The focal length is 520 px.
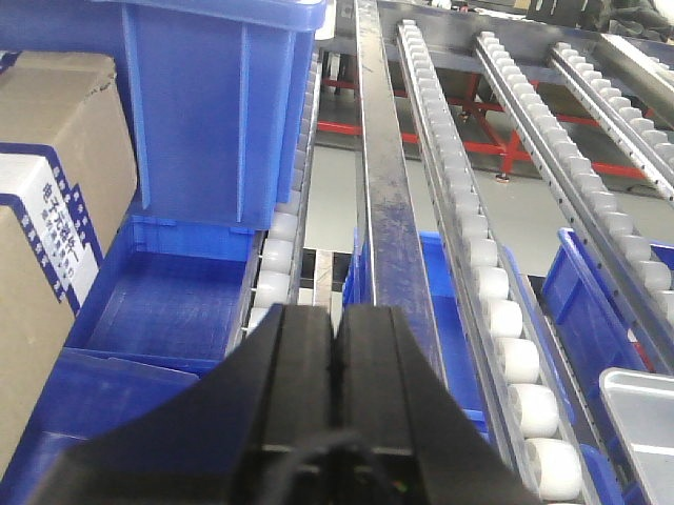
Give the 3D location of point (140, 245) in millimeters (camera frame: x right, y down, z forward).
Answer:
(-371, 32, 1037)

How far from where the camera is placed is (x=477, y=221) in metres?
0.464

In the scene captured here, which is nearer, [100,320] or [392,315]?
[392,315]

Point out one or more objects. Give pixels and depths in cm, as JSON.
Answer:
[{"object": "cardboard box", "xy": [42, 210], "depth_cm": 23.2}]

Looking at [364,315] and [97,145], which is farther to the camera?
[97,145]

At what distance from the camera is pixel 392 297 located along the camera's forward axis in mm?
321

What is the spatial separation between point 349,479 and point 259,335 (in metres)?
0.035

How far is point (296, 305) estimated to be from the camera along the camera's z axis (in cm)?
11.3

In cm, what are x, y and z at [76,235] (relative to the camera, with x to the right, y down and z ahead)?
(-12.7, 0.3, 26.5)

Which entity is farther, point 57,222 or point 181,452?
point 57,222

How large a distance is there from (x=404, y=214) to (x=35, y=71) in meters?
0.257

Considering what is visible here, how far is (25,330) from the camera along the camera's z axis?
226mm

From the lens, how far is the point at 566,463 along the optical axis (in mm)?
284

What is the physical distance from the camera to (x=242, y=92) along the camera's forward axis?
30.5cm

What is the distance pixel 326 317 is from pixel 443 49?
3.240 feet

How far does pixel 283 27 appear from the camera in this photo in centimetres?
27.9

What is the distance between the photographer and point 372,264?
13.84 inches

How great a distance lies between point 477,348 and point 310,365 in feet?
0.988
